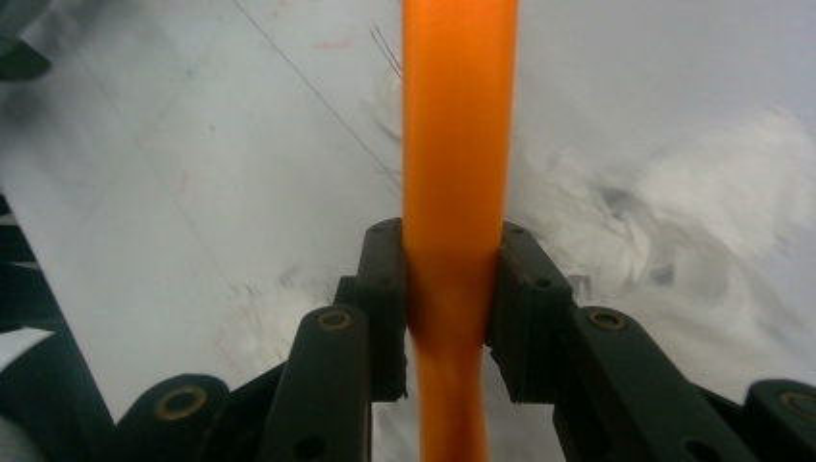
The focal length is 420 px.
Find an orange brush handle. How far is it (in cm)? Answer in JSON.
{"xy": [460, 31], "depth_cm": 7.7}
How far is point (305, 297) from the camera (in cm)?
17.6
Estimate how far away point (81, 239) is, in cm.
23.6
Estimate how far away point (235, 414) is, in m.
0.062
